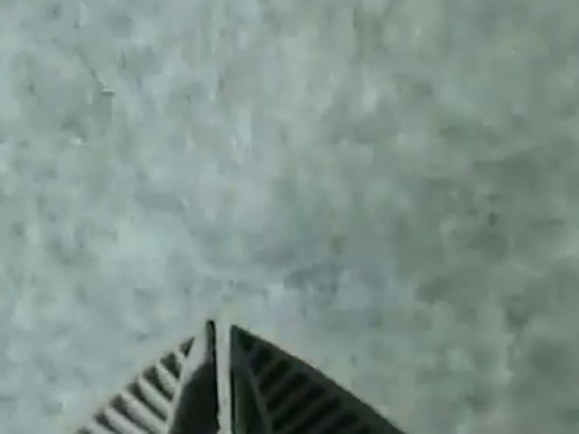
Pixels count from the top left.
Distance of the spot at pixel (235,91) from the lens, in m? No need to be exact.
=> 0.17
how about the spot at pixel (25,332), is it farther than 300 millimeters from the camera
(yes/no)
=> No
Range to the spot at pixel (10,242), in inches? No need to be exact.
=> 7
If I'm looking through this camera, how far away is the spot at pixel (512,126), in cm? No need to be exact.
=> 17
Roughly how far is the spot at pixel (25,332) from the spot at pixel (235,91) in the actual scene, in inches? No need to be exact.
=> 3
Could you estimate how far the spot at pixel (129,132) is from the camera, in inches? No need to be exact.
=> 7
